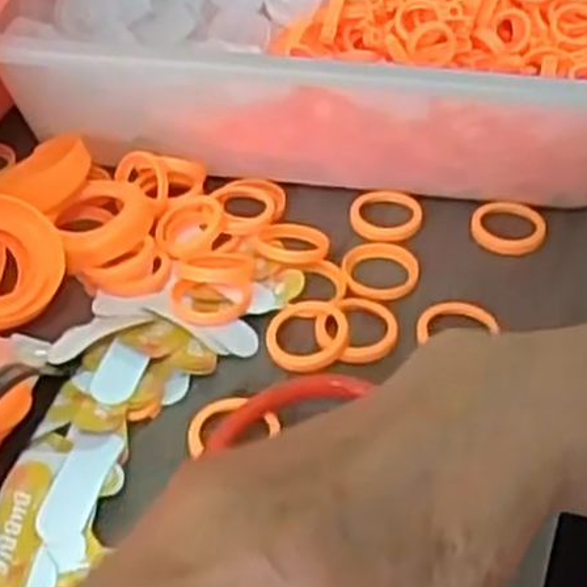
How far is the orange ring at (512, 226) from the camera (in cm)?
50.6
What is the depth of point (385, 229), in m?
0.508
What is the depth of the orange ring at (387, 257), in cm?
47.9
